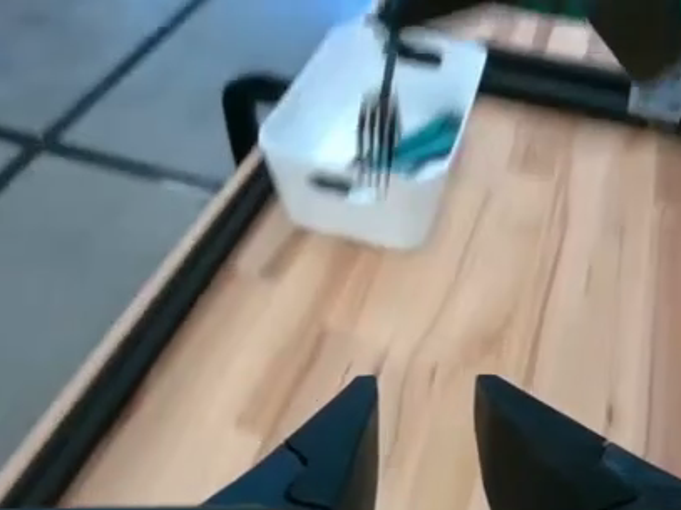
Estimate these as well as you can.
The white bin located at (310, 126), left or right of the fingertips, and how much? Left: 6.9 cm
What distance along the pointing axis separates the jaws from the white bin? 39.6 cm
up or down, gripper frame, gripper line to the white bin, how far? Up: 4.3 cm
